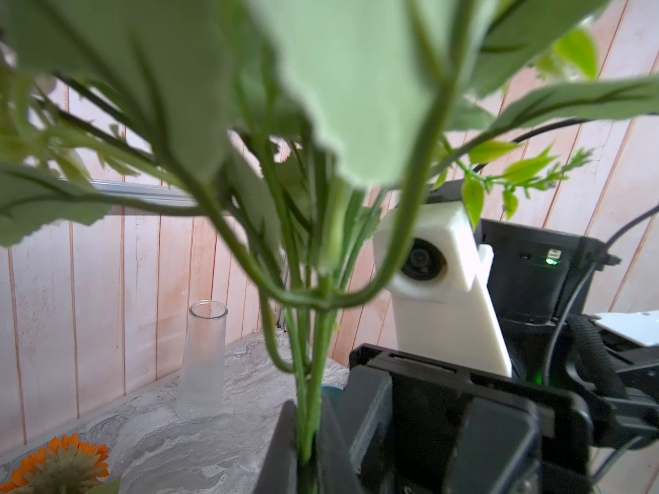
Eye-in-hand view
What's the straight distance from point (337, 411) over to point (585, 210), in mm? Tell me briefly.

That's roughly 705 mm.

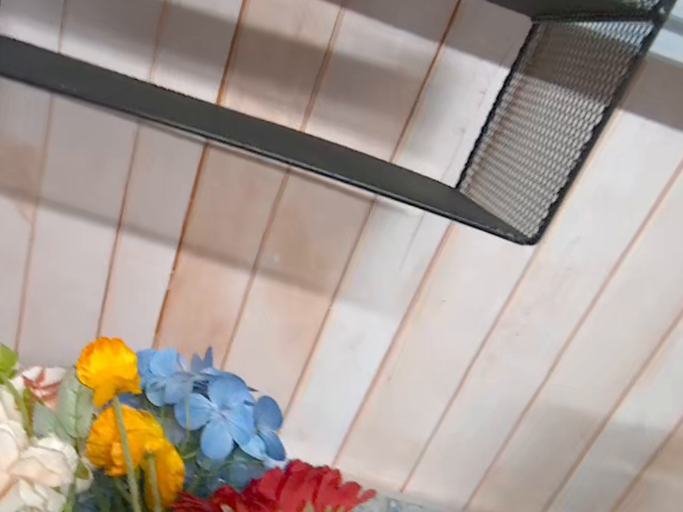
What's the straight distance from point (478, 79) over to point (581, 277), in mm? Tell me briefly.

That's roughly 183 mm.

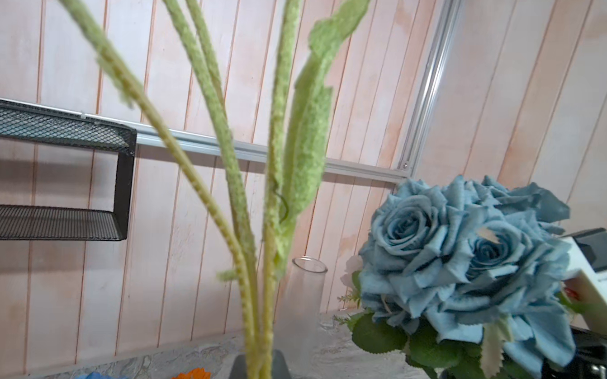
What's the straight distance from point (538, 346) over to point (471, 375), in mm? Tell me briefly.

That's roughly 52 mm.

